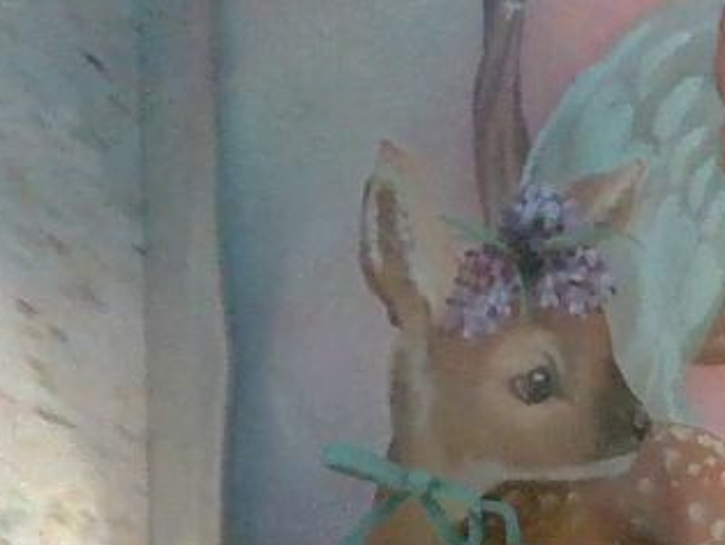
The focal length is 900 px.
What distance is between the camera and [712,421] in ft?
0.28

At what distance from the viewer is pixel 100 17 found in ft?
0.49

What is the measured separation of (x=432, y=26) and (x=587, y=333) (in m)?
0.03

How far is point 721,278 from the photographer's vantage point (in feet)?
0.28

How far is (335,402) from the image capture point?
0.238ft

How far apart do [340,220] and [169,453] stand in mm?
92

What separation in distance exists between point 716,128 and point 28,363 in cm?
11.1

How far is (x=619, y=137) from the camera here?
3.15 inches

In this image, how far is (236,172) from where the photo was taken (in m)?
0.07

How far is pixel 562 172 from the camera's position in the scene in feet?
0.26

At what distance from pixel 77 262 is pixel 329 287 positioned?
0.289ft

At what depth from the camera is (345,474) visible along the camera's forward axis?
73 mm

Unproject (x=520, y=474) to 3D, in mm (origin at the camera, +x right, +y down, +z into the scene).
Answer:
(14, 18, 77)

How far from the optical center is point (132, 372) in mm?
152

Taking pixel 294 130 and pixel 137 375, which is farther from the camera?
pixel 137 375

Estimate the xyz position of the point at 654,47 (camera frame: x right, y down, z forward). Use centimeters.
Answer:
(2.7, -2.1, 8.1)

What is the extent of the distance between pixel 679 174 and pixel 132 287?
0.320ft

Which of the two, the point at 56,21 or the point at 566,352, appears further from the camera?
the point at 56,21

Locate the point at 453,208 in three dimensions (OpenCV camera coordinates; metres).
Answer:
(0.008, -0.005, 0.075)

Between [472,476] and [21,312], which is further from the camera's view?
[21,312]

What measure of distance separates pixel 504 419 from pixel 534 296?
0.036ft
